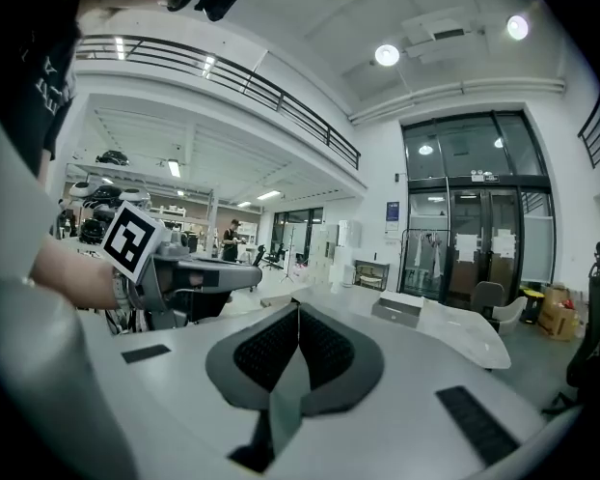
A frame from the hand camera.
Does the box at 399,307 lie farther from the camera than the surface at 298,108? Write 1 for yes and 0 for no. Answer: 0
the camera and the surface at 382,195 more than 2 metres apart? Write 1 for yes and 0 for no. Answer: 1
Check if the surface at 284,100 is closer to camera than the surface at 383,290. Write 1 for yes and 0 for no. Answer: 1
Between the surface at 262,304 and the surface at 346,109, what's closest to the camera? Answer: surface at 262,304
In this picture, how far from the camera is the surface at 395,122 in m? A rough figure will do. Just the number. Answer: 2.8
